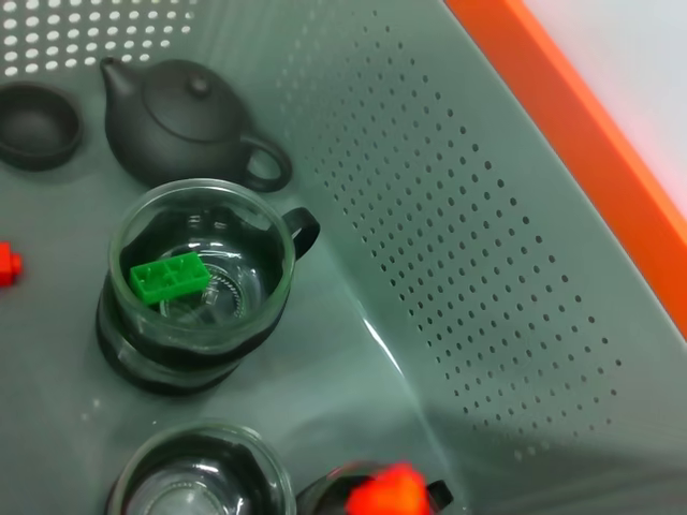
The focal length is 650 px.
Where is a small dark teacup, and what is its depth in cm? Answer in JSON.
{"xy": [37, 122], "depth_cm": 34.6}
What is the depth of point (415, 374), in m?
0.384
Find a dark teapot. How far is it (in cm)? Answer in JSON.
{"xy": [181, 114], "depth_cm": 34.3}
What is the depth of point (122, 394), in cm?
32.1
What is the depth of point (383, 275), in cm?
37.6
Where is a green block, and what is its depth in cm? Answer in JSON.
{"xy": [167, 276], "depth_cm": 27.8}
